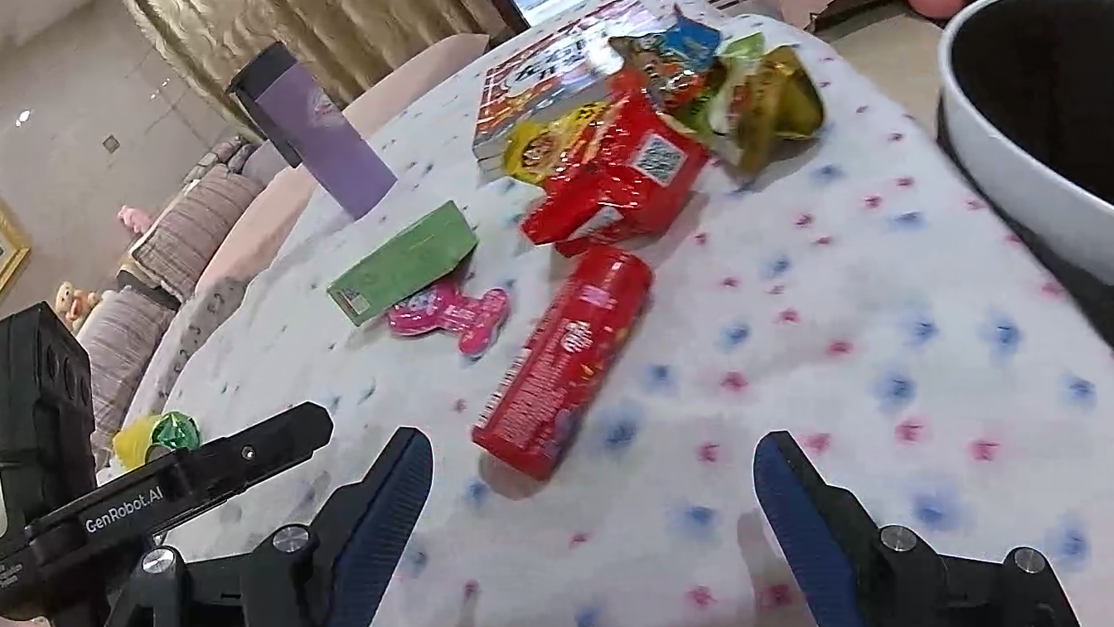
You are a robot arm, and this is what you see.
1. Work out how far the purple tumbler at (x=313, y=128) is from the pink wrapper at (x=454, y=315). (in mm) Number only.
283
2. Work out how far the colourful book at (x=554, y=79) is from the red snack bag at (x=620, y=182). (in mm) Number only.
196
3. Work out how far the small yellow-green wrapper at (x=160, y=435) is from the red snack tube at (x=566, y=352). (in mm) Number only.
445
